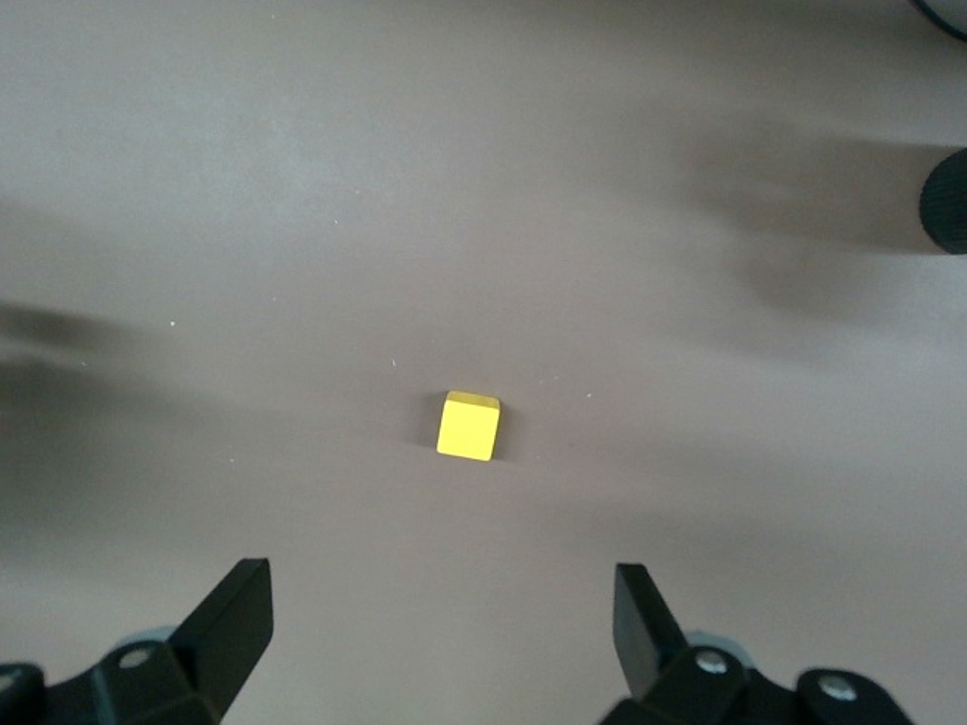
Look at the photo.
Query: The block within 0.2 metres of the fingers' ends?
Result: no
